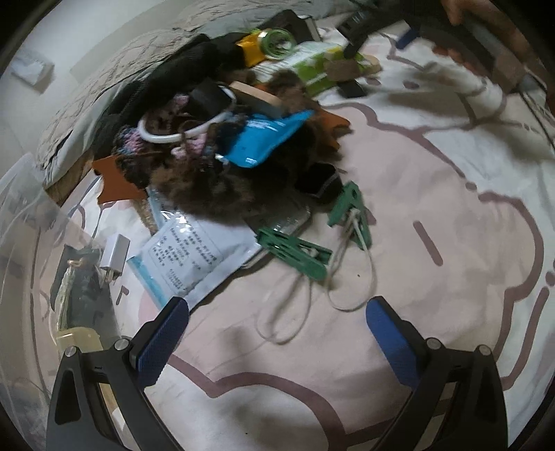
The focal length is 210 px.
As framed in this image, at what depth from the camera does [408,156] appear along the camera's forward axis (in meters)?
0.15

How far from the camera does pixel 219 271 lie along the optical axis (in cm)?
14.8

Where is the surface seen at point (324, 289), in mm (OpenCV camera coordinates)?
(31, 33, 131)

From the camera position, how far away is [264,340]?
0.13m

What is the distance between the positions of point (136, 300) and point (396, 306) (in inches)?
8.99

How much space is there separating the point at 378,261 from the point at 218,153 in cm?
12.1

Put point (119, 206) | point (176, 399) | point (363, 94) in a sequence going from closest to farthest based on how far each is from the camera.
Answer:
point (176, 399)
point (363, 94)
point (119, 206)

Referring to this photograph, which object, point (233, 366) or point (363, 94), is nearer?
point (233, 366)

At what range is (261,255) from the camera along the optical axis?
0.494ft

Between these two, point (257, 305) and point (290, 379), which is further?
point (257, 305)

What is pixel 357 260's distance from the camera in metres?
0.13

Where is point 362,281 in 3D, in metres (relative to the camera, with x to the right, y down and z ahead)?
(0.054, 0.027, 0.124)

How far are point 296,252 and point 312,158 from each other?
0.07m

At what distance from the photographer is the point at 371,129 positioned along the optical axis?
175 millimetres

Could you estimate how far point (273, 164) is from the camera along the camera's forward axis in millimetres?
132

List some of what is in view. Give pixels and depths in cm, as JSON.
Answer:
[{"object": "bedsheet", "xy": [434, 194], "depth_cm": 12.8}]

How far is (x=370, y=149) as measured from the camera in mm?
165

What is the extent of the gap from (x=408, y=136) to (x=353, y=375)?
0.665ft
